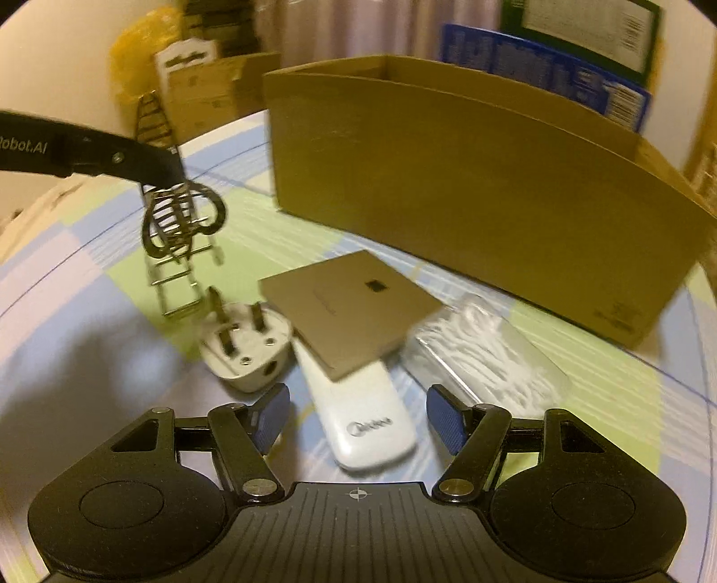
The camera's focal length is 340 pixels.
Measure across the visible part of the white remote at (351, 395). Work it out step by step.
Actual span ≈ 3.8 cm
Edge pixels: (316, 409), (390, 381)
Span in the image = √((390 − 316)² + (409 − 381)²) = 79 px
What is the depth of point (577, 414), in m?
0.165
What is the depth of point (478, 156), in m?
0.174
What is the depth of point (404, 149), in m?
0.195
